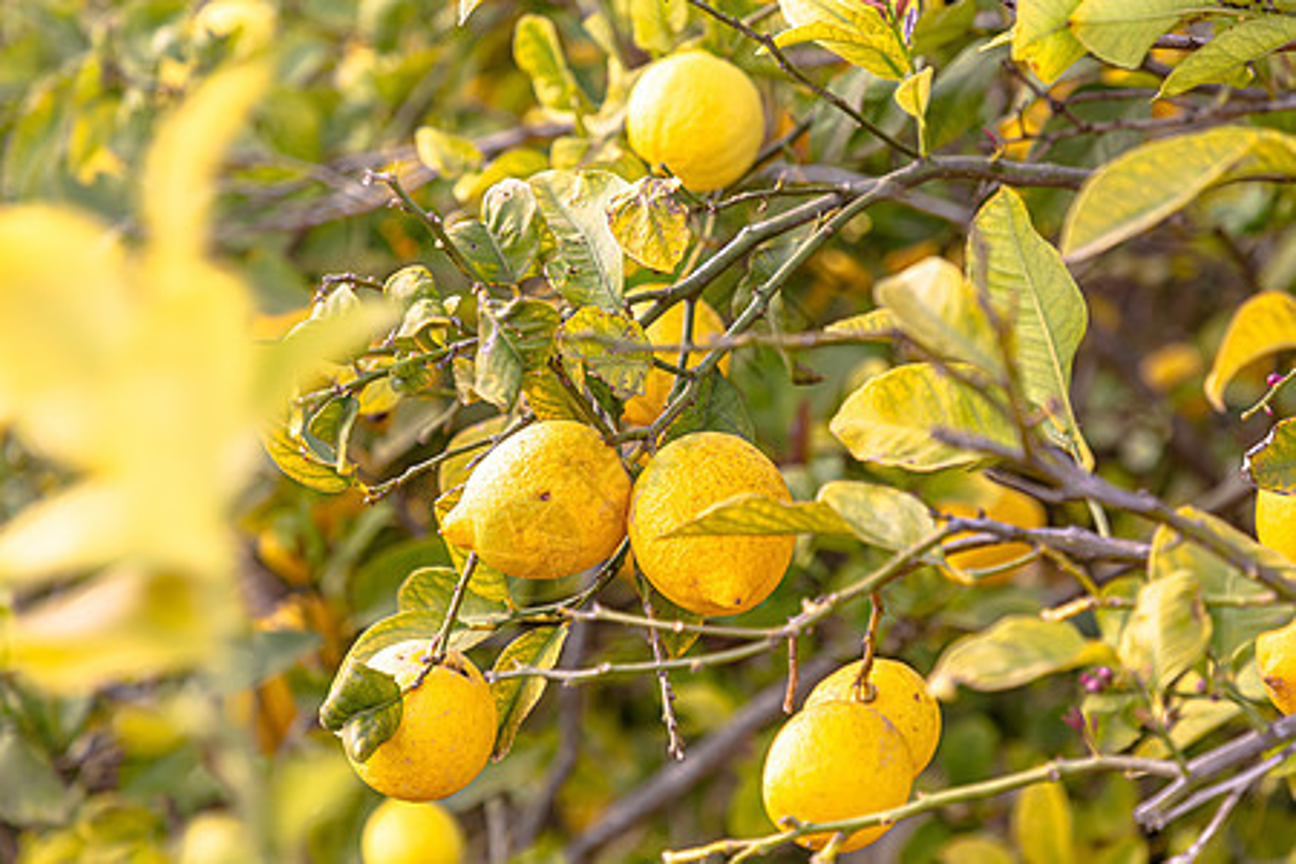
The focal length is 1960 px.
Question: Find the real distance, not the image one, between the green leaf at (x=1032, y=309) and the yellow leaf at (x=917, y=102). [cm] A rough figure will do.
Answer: 12 cm.

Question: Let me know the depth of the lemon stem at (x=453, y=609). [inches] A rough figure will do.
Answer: 33 in.

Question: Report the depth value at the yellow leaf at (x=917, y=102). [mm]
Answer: 883 mm.

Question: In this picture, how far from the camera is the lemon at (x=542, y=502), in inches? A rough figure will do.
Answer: 31 in.

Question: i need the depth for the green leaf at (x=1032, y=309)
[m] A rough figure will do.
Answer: 0.83 m.

